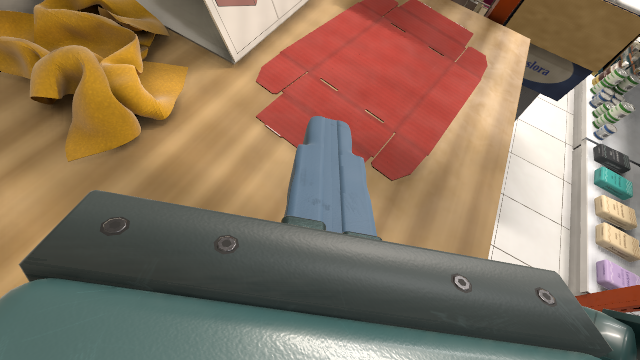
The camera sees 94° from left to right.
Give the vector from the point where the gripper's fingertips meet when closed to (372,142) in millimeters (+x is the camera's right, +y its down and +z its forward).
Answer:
(62, -24, 219)

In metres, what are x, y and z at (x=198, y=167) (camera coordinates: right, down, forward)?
(-0.125, -0.013, 0.310)

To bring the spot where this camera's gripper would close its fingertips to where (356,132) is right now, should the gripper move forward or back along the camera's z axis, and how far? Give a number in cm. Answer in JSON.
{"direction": "forward", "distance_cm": 22.2}

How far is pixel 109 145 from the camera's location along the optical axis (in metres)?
0.30

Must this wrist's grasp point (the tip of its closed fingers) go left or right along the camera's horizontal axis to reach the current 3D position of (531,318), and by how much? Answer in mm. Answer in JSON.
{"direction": "right", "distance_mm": 41}

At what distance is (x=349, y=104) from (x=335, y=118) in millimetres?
34

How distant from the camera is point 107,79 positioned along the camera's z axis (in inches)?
11.30

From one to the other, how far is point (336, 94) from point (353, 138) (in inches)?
2.88

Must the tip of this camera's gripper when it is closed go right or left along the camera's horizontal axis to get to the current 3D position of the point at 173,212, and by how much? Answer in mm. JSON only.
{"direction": "left", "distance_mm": 33}

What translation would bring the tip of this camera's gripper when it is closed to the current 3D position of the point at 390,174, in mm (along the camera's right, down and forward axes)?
(79, 16, 200)

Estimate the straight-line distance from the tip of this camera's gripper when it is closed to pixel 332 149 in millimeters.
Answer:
30

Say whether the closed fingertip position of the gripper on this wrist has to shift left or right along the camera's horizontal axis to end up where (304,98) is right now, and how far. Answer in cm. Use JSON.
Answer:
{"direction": "left", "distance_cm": 2.3}

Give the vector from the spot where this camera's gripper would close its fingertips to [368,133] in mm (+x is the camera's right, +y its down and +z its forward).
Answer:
(58, -36, 225)

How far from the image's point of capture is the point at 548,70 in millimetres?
1079

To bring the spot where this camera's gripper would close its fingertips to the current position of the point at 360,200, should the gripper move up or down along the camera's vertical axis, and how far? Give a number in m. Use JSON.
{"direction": "down", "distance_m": 0.029}

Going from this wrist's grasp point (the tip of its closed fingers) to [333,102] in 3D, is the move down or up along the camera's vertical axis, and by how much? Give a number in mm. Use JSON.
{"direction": "up", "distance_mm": 79}

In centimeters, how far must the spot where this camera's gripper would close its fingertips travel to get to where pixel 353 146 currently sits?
21.5

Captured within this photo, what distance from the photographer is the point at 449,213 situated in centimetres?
34.3

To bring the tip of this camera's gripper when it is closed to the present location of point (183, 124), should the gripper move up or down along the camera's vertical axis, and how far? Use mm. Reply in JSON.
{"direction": "up", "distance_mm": 39}

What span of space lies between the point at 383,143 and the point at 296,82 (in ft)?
0.46
